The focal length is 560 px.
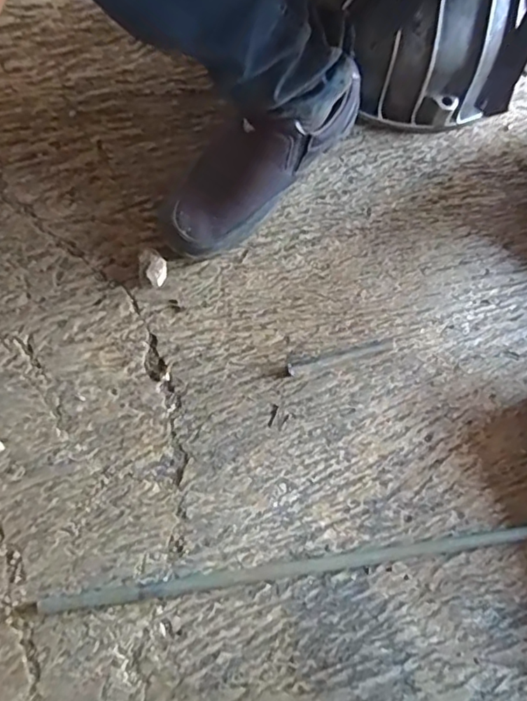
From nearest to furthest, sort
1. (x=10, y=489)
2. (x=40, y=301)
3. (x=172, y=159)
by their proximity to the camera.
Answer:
(x=10, y=489) < (x=40, y=301) < (x=172, y=159)

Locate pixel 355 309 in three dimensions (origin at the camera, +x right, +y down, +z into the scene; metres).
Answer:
(0.096, -0.043, 0.578)

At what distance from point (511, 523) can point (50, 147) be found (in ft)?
1.995

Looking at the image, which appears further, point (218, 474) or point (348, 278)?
point (348, 278)

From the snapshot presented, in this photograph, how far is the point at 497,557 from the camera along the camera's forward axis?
52.1 cm

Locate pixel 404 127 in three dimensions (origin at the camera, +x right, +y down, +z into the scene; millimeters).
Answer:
(166, -264, 645)

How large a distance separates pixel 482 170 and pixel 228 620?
552mm

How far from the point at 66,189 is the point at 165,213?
0.351 ft

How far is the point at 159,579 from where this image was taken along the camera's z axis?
1.601 ft

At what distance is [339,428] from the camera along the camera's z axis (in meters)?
0.541

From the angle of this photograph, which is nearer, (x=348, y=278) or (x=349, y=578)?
(x=349, y=578)

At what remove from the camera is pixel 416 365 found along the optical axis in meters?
0.566

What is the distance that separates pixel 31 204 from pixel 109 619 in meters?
0.407

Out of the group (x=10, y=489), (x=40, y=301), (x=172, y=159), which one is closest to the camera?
(x=10, y=489)

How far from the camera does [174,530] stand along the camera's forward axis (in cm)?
50.2

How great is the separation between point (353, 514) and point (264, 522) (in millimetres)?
83

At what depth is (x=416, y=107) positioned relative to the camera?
623 millimetres

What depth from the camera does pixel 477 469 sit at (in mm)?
544

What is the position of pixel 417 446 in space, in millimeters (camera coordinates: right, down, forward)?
(151, 94, 545)

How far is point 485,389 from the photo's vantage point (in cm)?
56.6

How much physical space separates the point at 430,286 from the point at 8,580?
48.9 cm

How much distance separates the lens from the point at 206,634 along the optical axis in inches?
19.06
